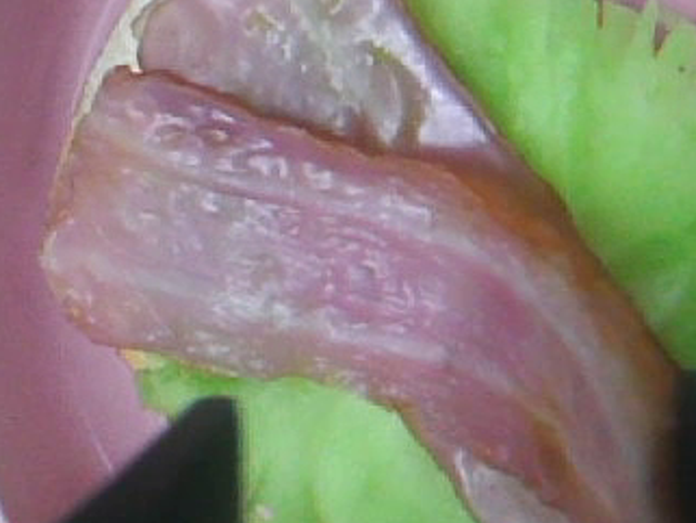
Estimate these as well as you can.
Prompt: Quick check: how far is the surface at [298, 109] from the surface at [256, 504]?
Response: About 2.7 inches.

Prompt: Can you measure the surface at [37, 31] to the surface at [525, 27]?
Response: About 3.7 inches.

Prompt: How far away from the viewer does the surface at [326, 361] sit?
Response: About 7.1 inches.

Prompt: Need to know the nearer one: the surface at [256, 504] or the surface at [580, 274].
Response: The surface at [580, 274].

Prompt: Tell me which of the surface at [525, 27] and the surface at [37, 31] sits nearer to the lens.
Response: The surface at [525, 27].

